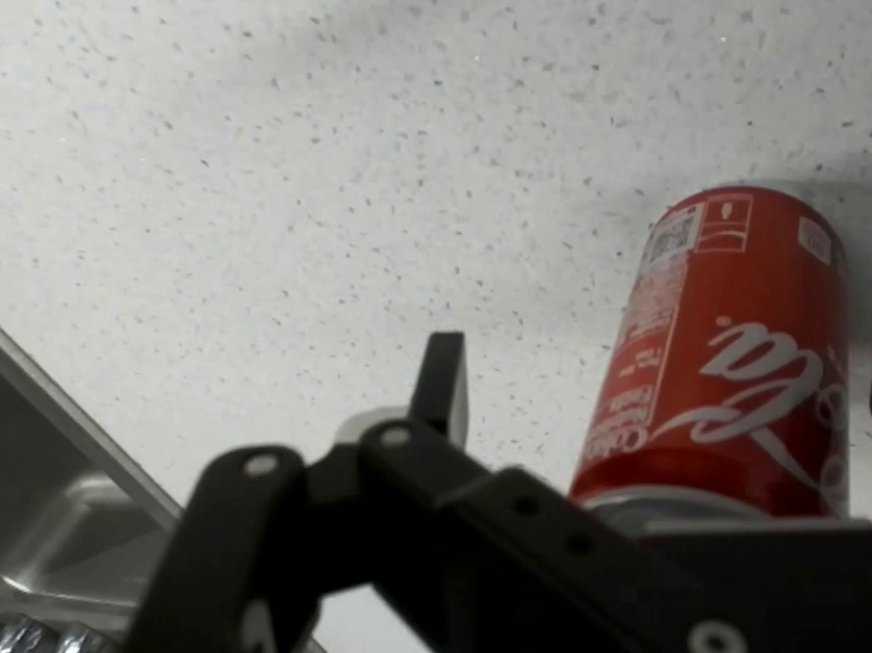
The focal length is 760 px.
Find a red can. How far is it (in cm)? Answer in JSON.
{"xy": [716, 441], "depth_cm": 14.7}
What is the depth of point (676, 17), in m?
0.186
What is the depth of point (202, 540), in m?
0.094
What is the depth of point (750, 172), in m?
0.205
